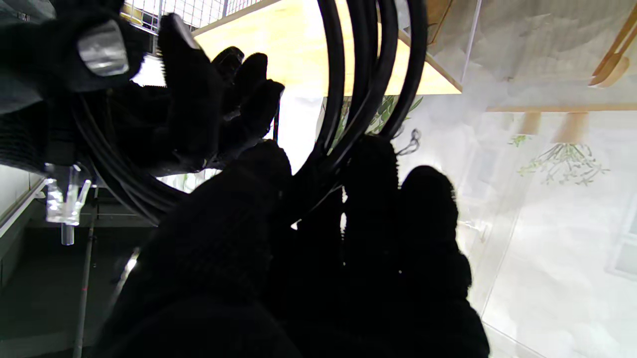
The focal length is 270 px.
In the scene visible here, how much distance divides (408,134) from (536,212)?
30.7 centimetres

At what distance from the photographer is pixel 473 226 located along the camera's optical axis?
0.489m

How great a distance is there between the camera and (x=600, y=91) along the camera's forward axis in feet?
1.276

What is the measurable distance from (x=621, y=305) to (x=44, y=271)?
523.5 cm

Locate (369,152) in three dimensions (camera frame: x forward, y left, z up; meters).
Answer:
(0.103, -0.021, 0.014)

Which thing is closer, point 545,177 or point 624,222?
point 624,222

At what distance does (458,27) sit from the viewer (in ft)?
1.971

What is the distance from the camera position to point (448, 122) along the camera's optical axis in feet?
1.874

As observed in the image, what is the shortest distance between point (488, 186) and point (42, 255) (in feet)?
17.553

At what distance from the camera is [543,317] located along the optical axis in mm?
388

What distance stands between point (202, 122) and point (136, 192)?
43 millimetres

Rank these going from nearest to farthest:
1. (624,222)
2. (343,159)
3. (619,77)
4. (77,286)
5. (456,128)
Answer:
(343,159), (624,222), (619,77), (456,128), (77,286)

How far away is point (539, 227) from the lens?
0.413 m

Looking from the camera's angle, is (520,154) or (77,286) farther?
(77,286)

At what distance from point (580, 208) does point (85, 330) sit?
182.15 inches

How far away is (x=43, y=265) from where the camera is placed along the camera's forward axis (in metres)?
3.654

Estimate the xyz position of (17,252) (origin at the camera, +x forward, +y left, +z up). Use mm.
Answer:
(3539, 3934, -831)

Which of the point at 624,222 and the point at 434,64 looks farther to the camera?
the point at 624,222

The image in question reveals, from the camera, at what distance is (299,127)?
1.032 m

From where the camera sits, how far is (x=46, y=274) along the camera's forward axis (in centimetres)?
357.9

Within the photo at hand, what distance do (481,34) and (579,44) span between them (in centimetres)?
17.8

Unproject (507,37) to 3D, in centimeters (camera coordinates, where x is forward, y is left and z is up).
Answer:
(51.3, -37.3, 29.3)

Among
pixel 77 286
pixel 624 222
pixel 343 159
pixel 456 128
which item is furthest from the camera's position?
pixel 77 286
